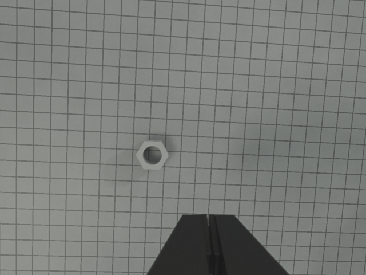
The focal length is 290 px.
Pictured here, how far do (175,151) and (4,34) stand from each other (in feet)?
0.378

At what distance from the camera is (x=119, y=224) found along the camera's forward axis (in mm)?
177

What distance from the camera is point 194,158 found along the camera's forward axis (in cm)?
17.7

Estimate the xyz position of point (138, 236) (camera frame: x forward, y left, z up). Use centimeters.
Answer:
(17.9, 2.7, -6.0)

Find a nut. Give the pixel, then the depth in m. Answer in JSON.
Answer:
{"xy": [150, 164], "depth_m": 0.168}

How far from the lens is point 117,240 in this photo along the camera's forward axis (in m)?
0.178

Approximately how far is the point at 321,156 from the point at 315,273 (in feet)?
0.247

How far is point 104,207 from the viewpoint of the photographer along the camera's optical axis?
0.176 meters

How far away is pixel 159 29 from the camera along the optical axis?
0.168 metres

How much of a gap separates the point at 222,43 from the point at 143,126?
67 mm

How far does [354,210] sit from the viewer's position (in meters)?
0.186

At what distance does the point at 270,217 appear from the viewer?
183 millimetres

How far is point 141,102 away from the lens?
0.171 meters

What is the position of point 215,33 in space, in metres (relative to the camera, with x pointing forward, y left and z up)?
(0.170, -0.019, 0.060)

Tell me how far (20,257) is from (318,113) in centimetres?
19.9
